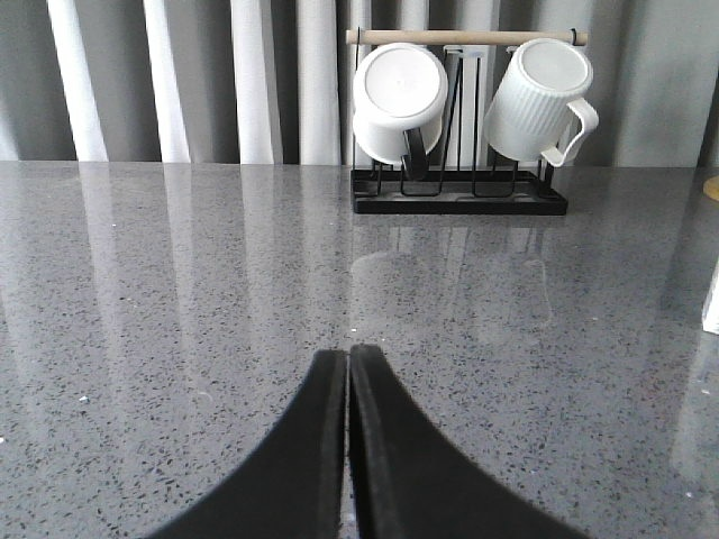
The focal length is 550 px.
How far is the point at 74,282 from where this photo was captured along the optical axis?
41.8 centimetres

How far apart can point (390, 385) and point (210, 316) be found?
0.299 m

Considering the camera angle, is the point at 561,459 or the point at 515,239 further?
the point at 515,239

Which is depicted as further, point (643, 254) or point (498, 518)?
point (643, 254)

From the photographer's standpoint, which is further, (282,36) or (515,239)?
(282,36)

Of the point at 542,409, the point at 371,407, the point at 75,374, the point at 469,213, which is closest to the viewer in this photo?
the point at 371,407

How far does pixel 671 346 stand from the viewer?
0.346 metres

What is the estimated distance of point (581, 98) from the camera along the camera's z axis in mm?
514

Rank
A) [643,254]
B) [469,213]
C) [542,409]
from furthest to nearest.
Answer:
1. [469,213]
2. [643,254]
3. [542,409]

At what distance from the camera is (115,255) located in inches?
18.35

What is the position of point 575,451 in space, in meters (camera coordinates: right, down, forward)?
(0.101, 0.097, 0.259)

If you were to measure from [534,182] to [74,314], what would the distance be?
50.3cm

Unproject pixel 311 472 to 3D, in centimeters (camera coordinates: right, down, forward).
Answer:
(-0.6, 2.9, 7.0)

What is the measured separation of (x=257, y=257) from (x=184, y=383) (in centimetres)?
17.4

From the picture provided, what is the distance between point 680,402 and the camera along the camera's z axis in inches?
11.58

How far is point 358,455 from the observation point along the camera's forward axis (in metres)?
0.087

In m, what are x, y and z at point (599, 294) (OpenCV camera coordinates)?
(0.178, 0.037, 0.413)

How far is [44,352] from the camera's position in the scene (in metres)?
0.332

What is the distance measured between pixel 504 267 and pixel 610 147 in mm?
428

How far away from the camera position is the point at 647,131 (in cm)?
76.6

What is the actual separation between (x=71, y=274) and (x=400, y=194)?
0.338 meters

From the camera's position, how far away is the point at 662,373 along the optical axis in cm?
31.9

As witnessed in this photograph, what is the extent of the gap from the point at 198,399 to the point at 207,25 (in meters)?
0.573
